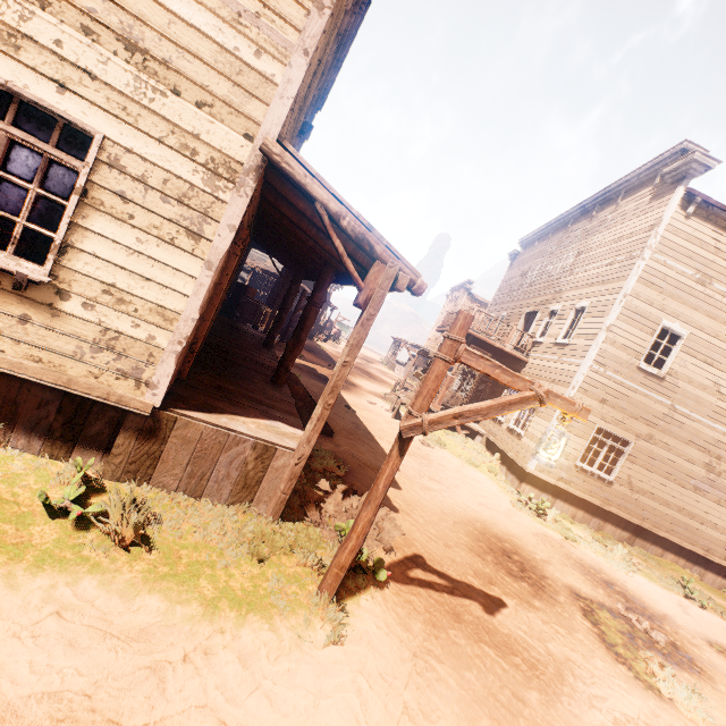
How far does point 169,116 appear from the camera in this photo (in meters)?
3.52

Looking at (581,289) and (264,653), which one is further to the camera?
(581,289)

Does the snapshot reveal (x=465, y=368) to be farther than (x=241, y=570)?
Yes

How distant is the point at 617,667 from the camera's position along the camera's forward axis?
5.29 meters

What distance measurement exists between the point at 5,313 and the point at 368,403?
13017 mm

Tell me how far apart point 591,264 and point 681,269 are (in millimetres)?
3244

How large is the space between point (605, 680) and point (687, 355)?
11.3 metres

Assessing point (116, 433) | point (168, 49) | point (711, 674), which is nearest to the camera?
point (168, 49)

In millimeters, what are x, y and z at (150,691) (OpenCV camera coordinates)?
(-1432, 2210, 2443)

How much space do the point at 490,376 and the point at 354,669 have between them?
2992 mm

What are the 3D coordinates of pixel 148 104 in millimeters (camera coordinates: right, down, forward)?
(-2043, -2452, 3449)

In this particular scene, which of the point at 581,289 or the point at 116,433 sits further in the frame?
the point at 581,289

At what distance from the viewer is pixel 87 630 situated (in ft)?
8.55

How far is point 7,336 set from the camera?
354 cm

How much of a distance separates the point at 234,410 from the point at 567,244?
18.5 m

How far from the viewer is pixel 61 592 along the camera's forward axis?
9.05 ft

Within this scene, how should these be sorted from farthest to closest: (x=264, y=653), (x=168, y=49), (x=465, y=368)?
(x=465, y=368) > (x=168, y=49) > (x=264, y=653)

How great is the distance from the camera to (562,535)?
33.5 feet

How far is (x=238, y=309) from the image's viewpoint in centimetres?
1580

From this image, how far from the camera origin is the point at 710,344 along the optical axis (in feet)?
39.1

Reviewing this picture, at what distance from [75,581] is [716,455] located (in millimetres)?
17086

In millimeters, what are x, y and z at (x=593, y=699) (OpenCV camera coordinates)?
(2782, 4054, 4375)

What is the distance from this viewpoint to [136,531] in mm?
3367
